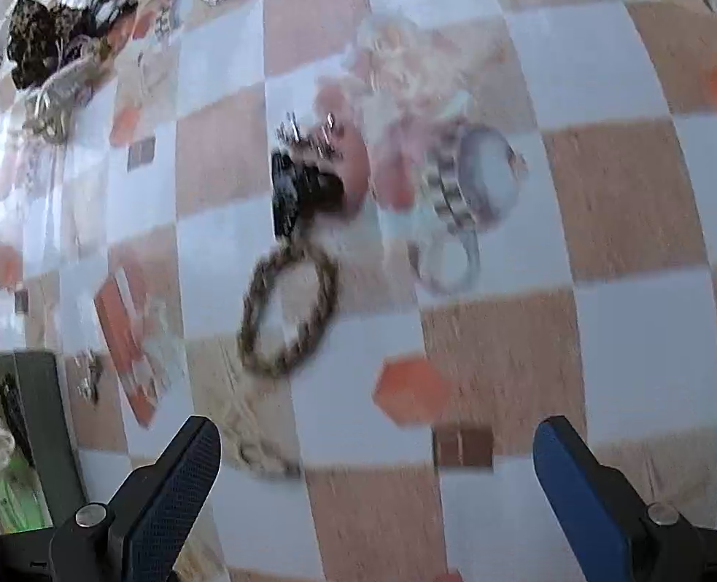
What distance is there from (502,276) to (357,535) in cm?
13.6

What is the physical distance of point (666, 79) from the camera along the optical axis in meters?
0.150

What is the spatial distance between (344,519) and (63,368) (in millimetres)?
230

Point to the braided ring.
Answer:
(288, 308)

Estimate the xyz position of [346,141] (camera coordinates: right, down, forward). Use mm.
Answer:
(-6, -70, 203)

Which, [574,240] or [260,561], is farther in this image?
[260,561]

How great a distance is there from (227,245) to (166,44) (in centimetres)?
16.6

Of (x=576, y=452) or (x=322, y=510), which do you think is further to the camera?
(x=322, y=510)

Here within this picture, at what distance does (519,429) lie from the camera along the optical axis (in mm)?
169

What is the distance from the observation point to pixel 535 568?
16.0cm

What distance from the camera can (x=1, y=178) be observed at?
1.085 ft

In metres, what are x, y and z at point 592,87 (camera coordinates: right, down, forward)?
(0.102, -0.090, 0.163)

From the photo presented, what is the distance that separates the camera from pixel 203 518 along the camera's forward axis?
0.223 m

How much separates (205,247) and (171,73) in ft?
0.419

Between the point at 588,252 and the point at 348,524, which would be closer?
the point at 588,252

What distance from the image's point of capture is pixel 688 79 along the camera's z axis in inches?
5.72

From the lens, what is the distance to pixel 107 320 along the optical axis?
256 millimetres

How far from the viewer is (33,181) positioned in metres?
0.306
